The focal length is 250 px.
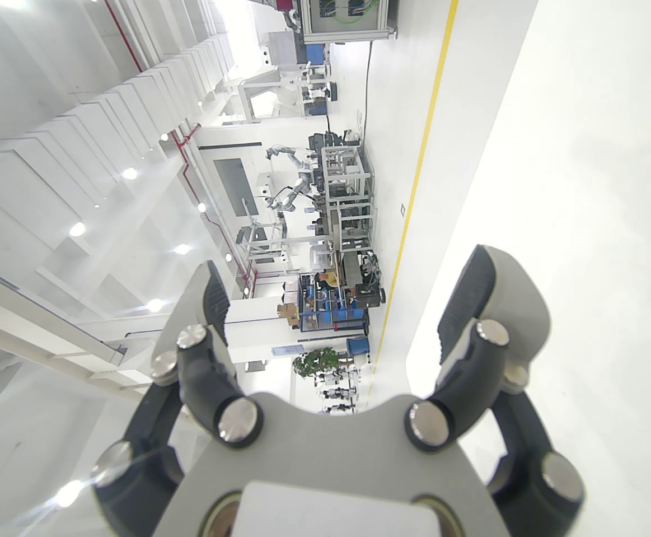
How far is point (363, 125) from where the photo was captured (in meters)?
4.120

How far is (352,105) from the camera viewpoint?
450.8cm

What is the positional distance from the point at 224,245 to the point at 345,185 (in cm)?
480.4

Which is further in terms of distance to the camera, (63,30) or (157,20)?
(157,20)

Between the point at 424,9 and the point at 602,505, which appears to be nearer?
the point at 602,505

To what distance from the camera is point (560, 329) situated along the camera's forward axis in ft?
0.787

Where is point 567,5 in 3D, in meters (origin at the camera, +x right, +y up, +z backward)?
(0.208, 0.226, -0.182)

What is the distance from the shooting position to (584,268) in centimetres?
20.6

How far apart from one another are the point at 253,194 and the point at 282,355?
4262mm

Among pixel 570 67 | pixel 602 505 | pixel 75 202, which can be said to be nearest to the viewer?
pixel 570 67

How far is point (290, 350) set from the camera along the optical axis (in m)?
6.094

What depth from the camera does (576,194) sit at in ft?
0.663

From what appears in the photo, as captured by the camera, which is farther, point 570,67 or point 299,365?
point 299,365

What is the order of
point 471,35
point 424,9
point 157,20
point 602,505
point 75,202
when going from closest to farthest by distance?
point 602,505
point 471,35
point 424,9
point 75,202
point 157,20

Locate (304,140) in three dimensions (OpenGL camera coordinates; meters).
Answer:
(-0.520, 3.267, -6.027)

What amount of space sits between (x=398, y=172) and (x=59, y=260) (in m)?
4.976

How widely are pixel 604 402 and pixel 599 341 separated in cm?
5.2

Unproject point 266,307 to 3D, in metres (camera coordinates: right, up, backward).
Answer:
(-1.455, -0.914, -6.360)

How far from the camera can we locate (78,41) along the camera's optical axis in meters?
3.590

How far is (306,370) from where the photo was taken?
6.143 meters

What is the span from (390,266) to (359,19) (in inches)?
109.15

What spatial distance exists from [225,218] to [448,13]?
696.6 cm

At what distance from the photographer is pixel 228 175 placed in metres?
6.637
